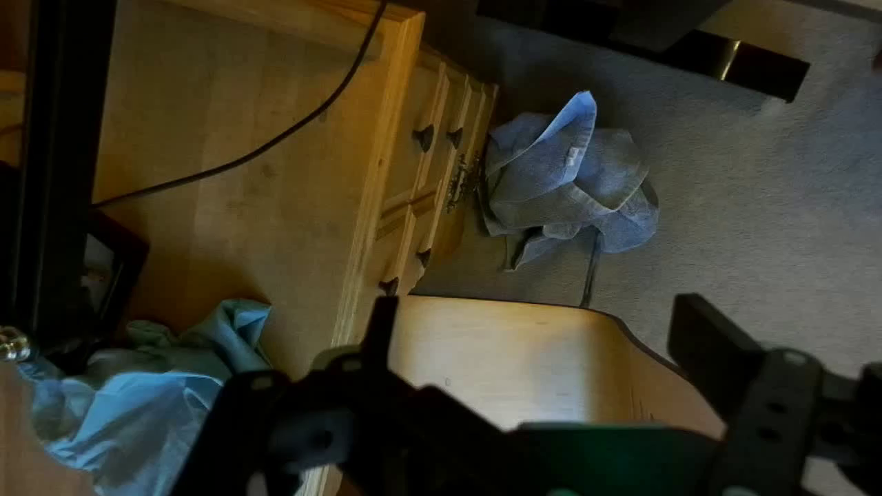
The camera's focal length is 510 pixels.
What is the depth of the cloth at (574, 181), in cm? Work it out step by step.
Physical size ≈ 33.1 cm
Edge pixels: (484, 215), (639, 158)
Size in the image = √((639 − 484)² + (215 − 158)²) = 165 px
Distance from the camera = focal length × physical size ÷ size in the image = 510 × 33.1 ÷ 165 = 102.3 cm
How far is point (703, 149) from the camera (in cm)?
106.8
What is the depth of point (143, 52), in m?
0.473
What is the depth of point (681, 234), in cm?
111.5
